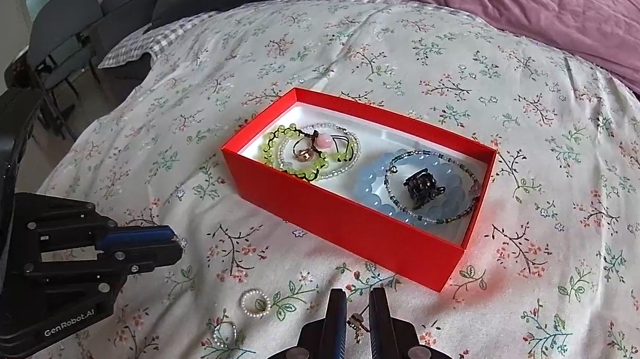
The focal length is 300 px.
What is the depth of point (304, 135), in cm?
22.4
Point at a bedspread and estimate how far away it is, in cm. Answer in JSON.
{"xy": [596, 279], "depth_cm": 17.9}
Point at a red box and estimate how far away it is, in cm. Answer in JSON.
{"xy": [409, 251], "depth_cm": 17.0}
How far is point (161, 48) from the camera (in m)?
0.568
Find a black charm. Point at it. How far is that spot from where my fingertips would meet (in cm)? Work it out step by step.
Where the fingertips would meet: at (361, 303), depth ≈ 12.9 cm
Black charm: at (422, 186), depth ≈ 18.3 cm
Ahead = object depth - fingertip depth = 18.3 - 12.9 = 5.4 cm
Right of the fingertips ≈ 3.9 cm
Down from the fingertips ≈ -5.9 cm
Straight-line distance = √(ahead² + right² + down²) = √(5.4² + 3.9² + (-5.9)²) = 8.9 cm
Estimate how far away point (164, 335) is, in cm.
16.8
